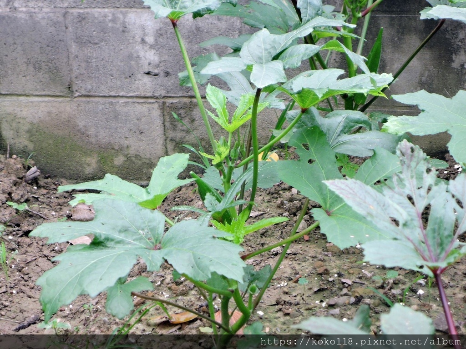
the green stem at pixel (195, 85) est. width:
0.7 cm.
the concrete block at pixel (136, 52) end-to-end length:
42.1 cm.
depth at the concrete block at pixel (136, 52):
141.9 cm.
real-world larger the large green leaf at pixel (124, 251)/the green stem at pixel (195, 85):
The large green leaf.
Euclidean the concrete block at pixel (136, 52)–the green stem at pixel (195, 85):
57.5 cm.
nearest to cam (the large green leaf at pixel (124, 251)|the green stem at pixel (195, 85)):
The large green leaf.
